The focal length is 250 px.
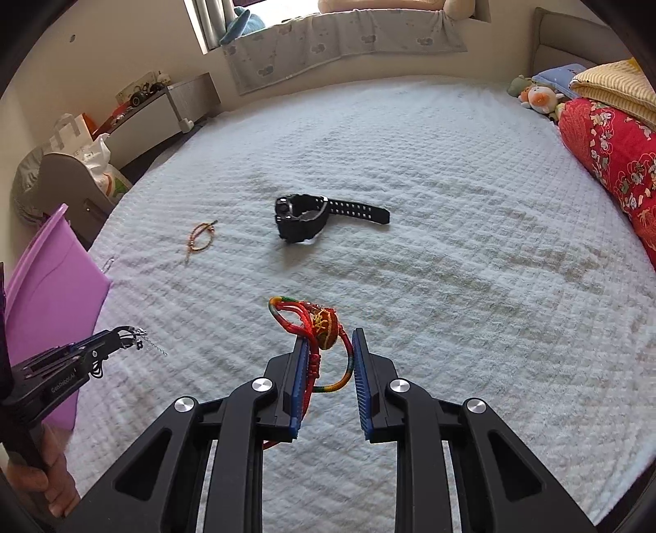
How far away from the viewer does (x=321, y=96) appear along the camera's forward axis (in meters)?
0.759

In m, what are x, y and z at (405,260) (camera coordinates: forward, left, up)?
(0.245, -0.077, 0.019)

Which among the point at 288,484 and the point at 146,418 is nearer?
the point at 288,484

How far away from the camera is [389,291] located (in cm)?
23.2

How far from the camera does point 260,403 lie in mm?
69

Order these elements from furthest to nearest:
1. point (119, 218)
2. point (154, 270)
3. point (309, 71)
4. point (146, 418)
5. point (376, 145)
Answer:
point (309, 71) > point (119, 218) > point (376, 145) > point (154, 270) > point (146, 418)

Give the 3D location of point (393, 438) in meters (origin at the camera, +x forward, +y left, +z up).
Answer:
(0.064, -0.020, -0.049)

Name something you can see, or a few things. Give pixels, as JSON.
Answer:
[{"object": "small silver hoop", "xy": [108, 264]}, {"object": "purple bin", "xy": [45, 279]}, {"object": "red quilt", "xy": [607, 151]}, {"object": "chair", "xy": [70, 180]}]

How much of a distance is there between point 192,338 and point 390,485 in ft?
0.779

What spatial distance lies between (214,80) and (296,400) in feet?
4.693

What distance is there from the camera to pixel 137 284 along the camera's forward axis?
0.324m

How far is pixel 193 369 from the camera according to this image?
21.8cm

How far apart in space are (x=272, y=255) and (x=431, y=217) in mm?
195

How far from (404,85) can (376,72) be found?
28.9 cm

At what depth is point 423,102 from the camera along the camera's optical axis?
0.580m

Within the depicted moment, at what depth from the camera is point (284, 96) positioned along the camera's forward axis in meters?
0.897

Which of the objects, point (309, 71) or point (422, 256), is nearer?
point (422, 256)

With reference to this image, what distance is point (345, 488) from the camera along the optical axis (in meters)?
0.137
